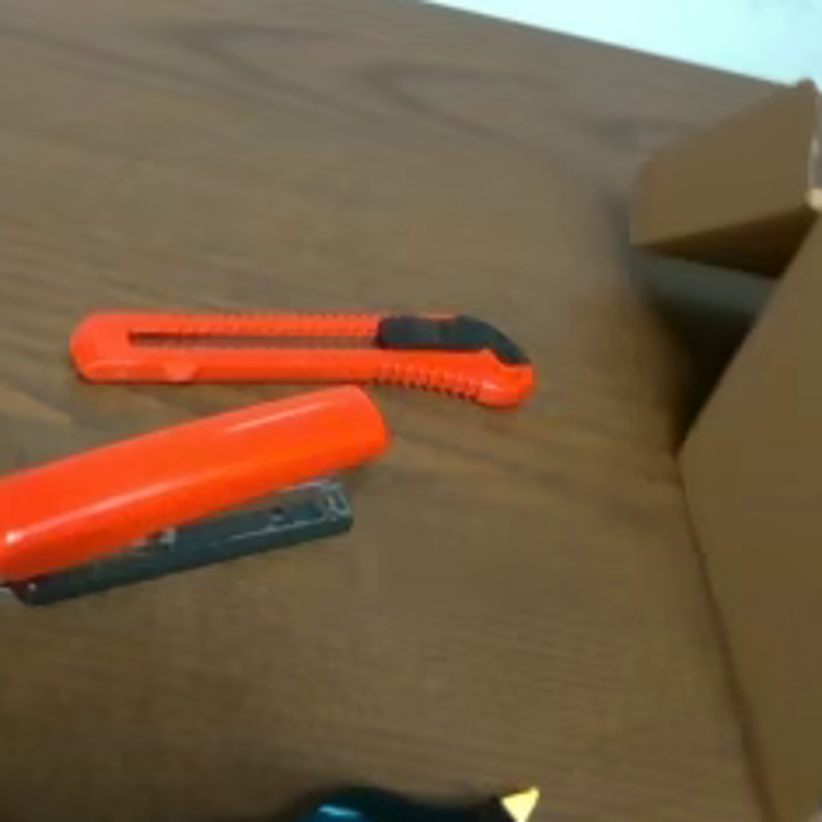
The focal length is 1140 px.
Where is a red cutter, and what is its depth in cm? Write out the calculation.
Location: (445, 355)
Edge pixels: (75, 335), (529, 363)
Apparent size = sqrt((529 - 75)^2 + (363 - 335)^2) = 455 px
Real size: about 14.4 cm
Distance from the camera = focal length * real size / apparent size = 1140 * 14.4 / 455 = 36.1 cm
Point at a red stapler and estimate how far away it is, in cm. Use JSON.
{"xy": [204, 494], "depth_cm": 27.2}
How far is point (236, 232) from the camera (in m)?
0.41
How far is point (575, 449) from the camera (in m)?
0.36
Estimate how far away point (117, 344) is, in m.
0.33
